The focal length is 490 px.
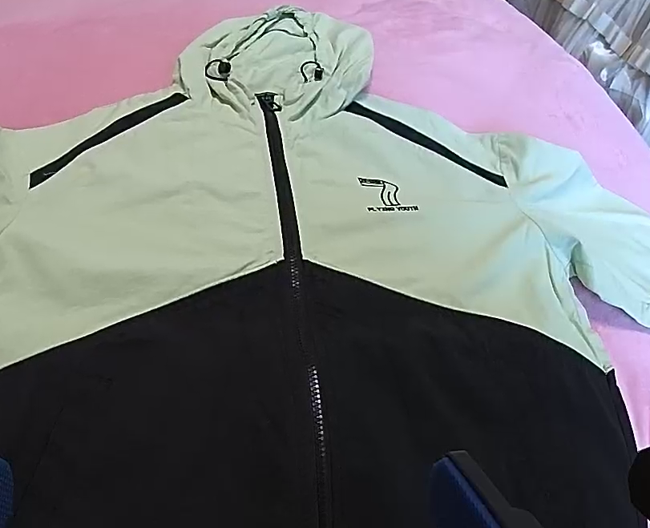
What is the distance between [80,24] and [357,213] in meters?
0.646

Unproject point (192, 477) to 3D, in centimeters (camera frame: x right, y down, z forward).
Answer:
(-7.0, 11.9, 24.9)

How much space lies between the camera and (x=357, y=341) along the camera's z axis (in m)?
0.325

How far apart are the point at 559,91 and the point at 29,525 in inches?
36.07

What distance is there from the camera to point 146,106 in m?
0.491

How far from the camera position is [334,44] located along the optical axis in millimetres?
635

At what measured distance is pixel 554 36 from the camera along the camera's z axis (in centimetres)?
160.1

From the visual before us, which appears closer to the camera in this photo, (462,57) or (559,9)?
(462,57)

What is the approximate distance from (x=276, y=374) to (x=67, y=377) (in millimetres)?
136

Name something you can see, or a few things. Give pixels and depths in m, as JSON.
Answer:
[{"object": "hooded jacket", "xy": [219, 270], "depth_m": 0.357}, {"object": "pink bed", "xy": [98, 14], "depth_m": 0.749}]

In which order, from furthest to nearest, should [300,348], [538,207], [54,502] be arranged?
1. [538,207]
2. [300,348]
3. [54,502]

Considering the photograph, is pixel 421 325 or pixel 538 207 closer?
pixel 421 325

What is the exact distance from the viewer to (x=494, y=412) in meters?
0.312

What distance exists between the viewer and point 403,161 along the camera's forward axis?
497 mm

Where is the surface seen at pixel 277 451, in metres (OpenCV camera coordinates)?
(-0.024, 0.106, 0.265)

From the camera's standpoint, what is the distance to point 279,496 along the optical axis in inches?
9.79

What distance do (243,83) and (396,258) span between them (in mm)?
297

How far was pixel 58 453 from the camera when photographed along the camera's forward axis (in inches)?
9.71
